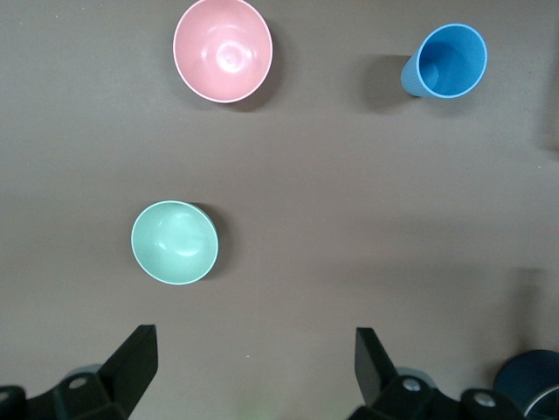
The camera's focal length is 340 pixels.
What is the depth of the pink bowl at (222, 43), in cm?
47.2
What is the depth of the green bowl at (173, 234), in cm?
53.0
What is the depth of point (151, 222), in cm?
54.6
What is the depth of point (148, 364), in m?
0.142
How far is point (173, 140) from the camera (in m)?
0.540
